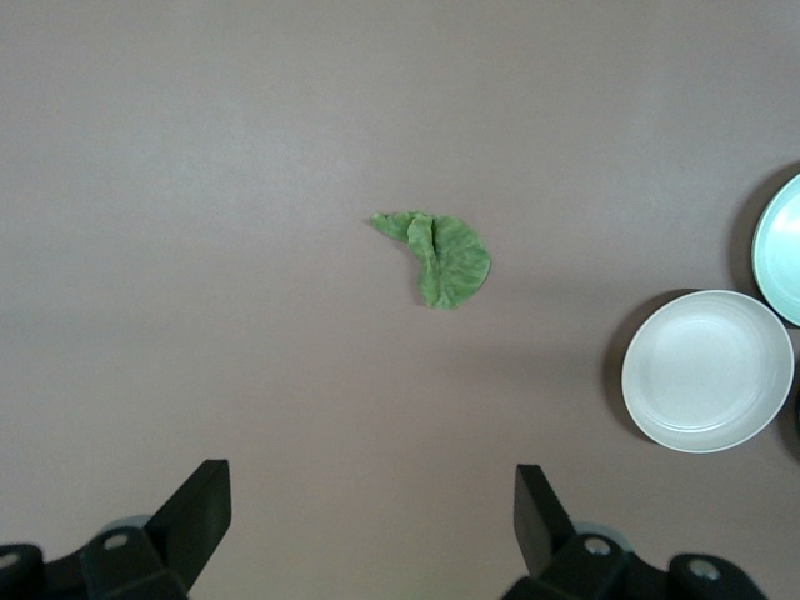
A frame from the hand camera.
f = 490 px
1. Looking at the image, is the lettuce @ (440, 258) situated on the gripper's left or right? If something is missing from the image, reply N/A.
right
